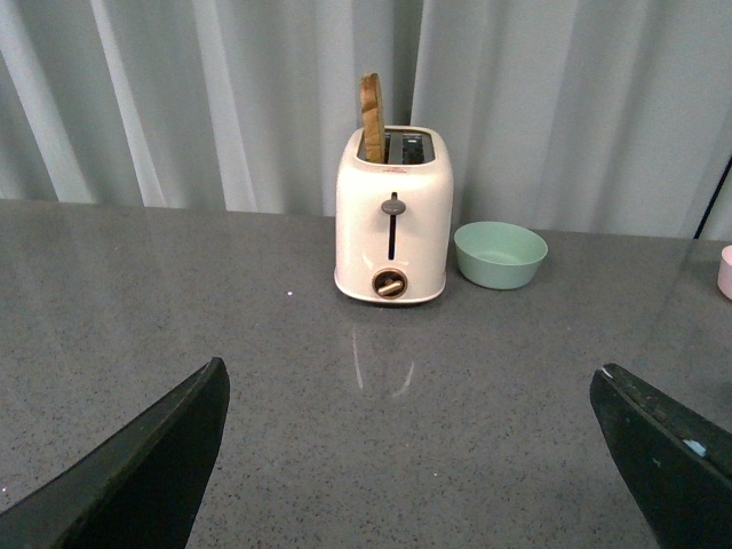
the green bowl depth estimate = 22.1 in
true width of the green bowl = 4.5 in
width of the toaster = 4.8 in
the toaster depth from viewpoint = 17.7 in
